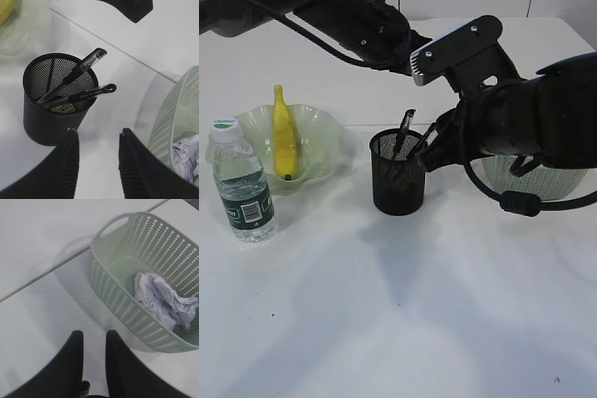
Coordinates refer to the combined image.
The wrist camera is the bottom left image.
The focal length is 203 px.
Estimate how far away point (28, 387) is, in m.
0.066
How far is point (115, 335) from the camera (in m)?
0.110
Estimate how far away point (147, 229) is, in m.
0.362
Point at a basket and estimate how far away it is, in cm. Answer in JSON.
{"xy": [112, 287], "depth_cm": 27.6}
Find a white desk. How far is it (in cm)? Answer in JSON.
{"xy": [21, 324], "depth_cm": 30.7}
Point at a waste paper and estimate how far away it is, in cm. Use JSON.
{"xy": [164, 303], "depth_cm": 34.4}
